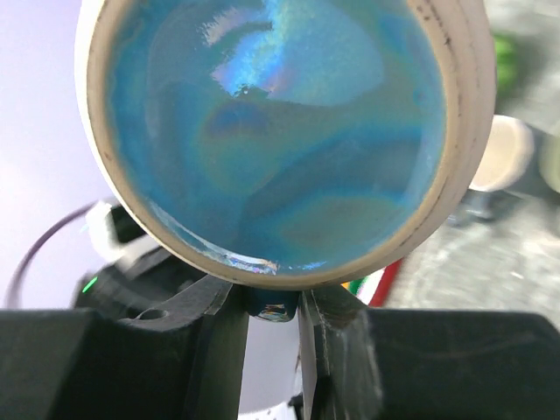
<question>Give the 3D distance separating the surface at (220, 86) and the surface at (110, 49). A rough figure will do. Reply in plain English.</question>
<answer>1 inch or so.</answer>
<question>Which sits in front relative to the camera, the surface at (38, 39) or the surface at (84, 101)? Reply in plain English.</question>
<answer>Looks like the surface at (84, 101).</answer>
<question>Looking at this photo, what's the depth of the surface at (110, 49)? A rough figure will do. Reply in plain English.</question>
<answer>It's roughly 3 inches from the lens.</answer>
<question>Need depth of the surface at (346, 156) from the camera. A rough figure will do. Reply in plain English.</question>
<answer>Approximately 3 inches.</answer>
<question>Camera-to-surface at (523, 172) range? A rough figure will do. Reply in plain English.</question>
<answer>14 inches.</answer>
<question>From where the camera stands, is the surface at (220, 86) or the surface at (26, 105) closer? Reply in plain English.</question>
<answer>Closer: the surface at (220, 86)</answer>
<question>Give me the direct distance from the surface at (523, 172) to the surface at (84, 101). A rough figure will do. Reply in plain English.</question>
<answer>My estimate is 16 inches.</answer>
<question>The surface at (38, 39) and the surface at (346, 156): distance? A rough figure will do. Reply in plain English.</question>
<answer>About 35 inches apart.</answer>
